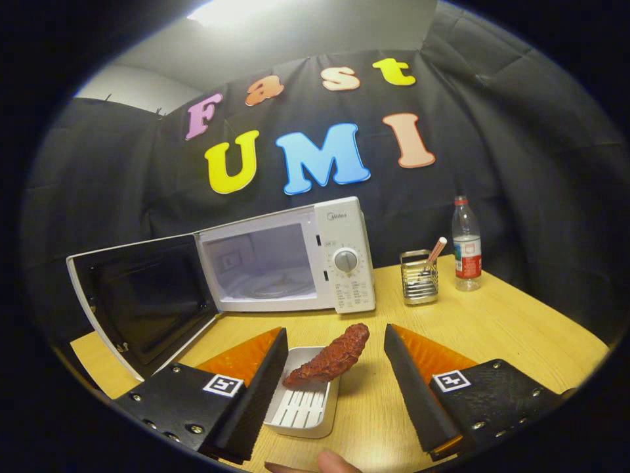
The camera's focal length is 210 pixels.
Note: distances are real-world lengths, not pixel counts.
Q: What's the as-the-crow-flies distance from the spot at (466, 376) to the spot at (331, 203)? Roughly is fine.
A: roughly 33 centimeters
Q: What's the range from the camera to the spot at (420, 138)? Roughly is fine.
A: roughly 72 centimeters
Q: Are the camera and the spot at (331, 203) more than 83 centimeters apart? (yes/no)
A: no
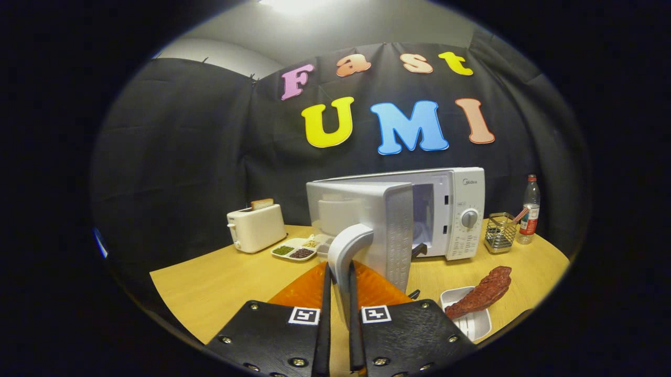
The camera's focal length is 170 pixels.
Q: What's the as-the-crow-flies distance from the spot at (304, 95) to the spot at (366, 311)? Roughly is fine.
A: roughly 116 centimeters
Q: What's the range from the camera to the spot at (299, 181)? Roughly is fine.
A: roughly 93 centimeters
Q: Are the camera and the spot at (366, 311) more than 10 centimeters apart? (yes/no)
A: no
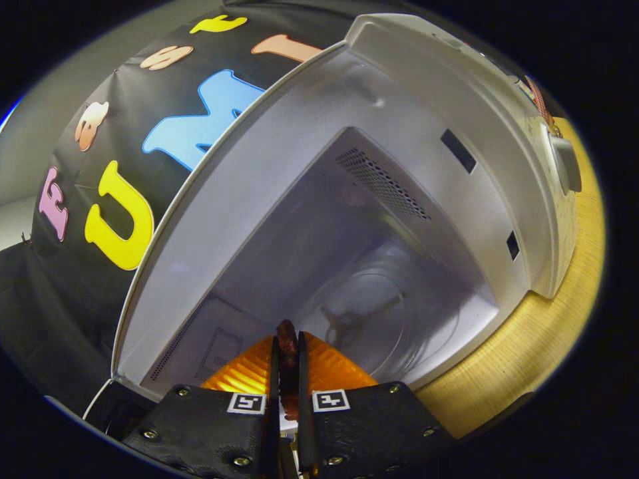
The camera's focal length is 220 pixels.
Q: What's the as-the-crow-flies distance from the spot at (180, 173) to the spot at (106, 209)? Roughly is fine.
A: roughly 32 centimeters
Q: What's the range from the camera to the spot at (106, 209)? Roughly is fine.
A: roughly 42 centimeters
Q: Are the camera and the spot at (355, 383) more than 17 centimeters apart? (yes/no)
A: no
